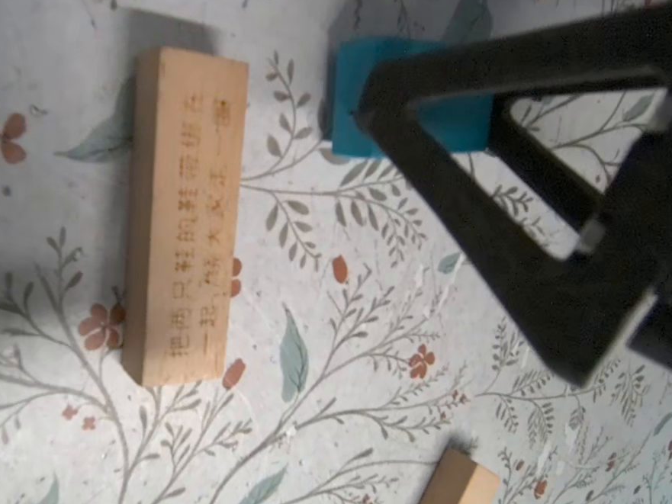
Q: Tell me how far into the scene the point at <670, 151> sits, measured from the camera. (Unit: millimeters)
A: 96 millimeters, roughly.
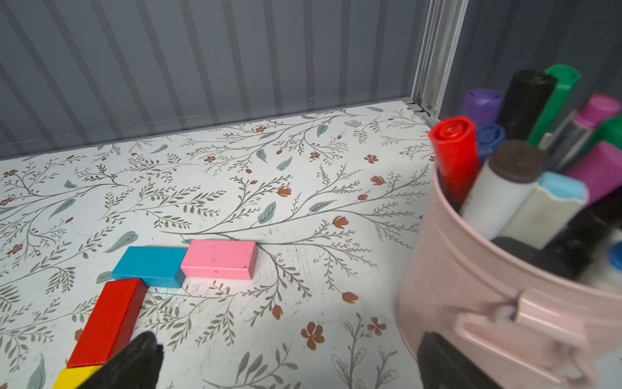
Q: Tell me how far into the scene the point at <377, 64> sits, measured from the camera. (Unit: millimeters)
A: 442 millimeters, roughly.
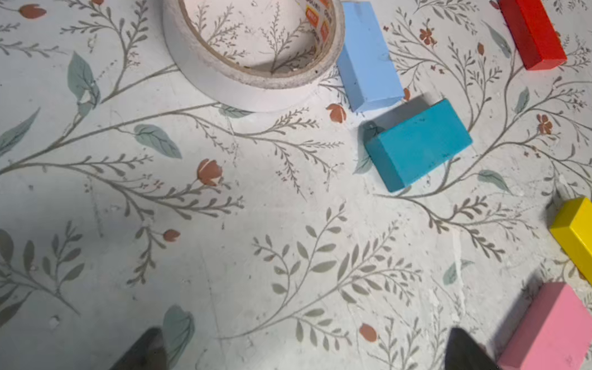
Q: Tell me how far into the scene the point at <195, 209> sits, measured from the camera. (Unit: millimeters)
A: 170 millimeters, roughly.
